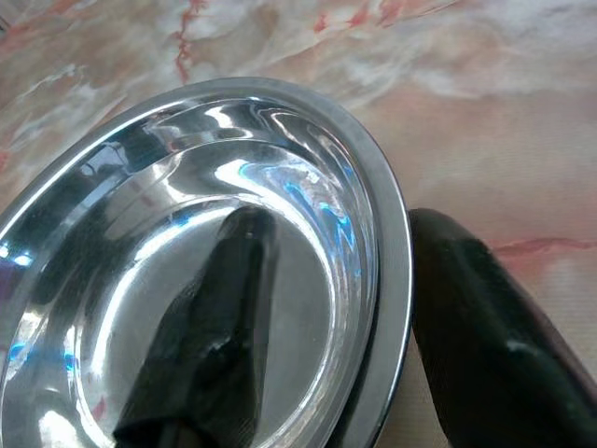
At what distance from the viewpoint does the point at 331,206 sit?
125mm

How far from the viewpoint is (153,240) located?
168 mm

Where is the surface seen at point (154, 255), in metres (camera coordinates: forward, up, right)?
(0.166, -0.017, -0.063)

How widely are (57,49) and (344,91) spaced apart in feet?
1.177

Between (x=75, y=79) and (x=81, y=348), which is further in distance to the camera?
(x=75, y=79)

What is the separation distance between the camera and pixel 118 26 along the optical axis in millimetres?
355

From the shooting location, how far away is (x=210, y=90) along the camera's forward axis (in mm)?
145

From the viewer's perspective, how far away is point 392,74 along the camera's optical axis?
17.9 cm

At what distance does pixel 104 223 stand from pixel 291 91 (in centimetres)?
10.2

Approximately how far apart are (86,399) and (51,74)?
1.117 feet

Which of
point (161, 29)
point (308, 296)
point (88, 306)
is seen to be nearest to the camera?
point (308, 296)

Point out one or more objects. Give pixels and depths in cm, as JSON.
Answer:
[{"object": "bowl", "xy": [279, 130], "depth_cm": 13.8}]

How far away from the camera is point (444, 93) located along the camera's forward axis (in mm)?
160

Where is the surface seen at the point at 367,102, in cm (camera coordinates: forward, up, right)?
(17.5, 5.4, 3.3)

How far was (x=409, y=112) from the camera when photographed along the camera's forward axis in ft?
0.532

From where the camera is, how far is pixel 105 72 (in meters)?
0.311

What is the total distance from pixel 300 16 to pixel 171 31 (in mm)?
125
